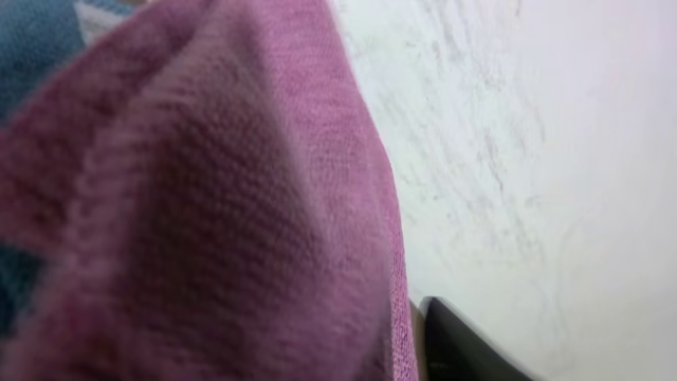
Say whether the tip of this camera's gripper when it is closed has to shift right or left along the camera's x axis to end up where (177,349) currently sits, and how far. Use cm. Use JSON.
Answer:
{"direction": "left", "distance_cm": 3.1}

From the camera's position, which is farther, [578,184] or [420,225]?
[420,225]

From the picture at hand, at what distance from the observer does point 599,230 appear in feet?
1.081

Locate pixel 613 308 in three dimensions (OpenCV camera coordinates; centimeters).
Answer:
(33.3, 14.3, 41.6)

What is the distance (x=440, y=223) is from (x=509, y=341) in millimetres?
294

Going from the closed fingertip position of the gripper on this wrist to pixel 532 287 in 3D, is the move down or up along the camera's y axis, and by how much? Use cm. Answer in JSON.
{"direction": "down", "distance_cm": 8.2}

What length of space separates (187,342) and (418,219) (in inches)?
12.02

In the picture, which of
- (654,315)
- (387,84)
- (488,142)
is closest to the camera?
(387,84)

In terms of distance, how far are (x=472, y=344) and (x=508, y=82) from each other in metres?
0.227

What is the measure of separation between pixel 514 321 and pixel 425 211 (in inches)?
10.09

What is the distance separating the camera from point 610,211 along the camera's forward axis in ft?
1.022

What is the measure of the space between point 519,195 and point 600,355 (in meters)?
0.373

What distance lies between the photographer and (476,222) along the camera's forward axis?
0.348m

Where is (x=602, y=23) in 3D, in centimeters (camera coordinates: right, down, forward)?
(16.0, -10.3, 20.8)

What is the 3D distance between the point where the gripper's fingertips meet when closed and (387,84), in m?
0.198

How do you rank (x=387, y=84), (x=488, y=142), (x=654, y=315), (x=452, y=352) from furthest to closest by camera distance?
1. (x=654, y=315)
2. (x=488, y=142)
3. (x=387, y=84)
4. (x=452, y=352)

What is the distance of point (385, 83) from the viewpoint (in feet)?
0.832

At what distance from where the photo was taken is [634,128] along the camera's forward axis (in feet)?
0.830

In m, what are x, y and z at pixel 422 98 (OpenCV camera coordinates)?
(0.062, -0.070, 0.260)

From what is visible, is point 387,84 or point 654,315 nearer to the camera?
point 387,84

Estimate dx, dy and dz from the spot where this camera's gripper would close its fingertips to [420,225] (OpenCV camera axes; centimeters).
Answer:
(8.4, 0.3, 26.5)

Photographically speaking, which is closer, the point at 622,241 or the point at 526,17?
the point at 526,17

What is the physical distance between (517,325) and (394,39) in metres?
0.438

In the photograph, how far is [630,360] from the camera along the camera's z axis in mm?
499

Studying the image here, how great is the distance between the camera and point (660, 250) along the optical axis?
0.334 metres

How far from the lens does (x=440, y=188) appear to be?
0.322 metres

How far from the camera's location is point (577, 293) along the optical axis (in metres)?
0.407
